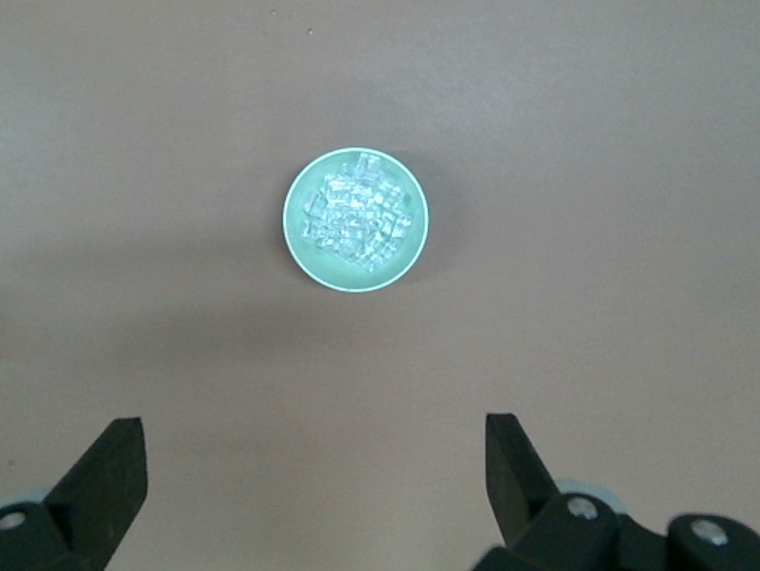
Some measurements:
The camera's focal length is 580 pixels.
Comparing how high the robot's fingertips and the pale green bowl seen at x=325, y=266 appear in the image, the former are lower.
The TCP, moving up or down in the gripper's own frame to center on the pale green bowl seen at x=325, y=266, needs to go 36 mm down.
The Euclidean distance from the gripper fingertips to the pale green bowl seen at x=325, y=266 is 403 mm.
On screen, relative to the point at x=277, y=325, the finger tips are lower.
